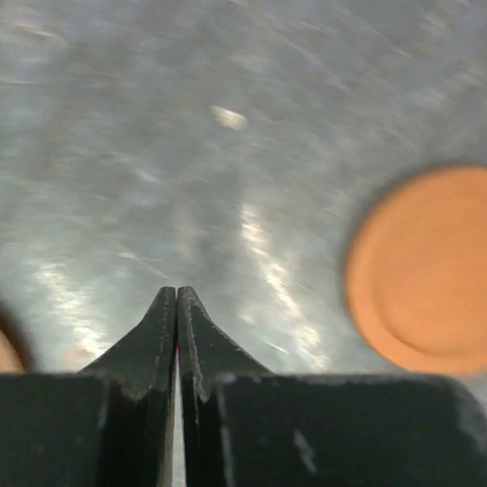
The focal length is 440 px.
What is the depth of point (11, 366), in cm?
19.3
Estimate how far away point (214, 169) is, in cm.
18.0
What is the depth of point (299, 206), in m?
0.18
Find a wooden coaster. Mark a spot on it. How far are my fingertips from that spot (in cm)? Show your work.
Where the fingertips would meet: pixel (178, 295), depth ≈ 14.9 cm
Wooden coaster: pixel (460, 276), depth ≈ 18.2 cm
Forward = object depth - fingertip depth = 18.2 - 14.9 = 3.3 cm
Right of the fingertips ≈ 11.7 cm
Down from the fingertips ≈ -0.4 cm
Total distance = sqrt(forward^2 + right^2 + down^2) = sqrt(3.3^2 + 11.7^2 + (-0.4)^2) = 12.2 cm
